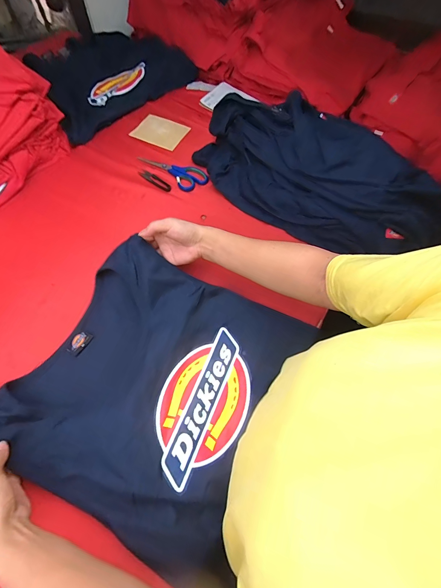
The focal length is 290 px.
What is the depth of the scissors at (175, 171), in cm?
69.3
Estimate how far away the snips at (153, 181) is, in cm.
68.2
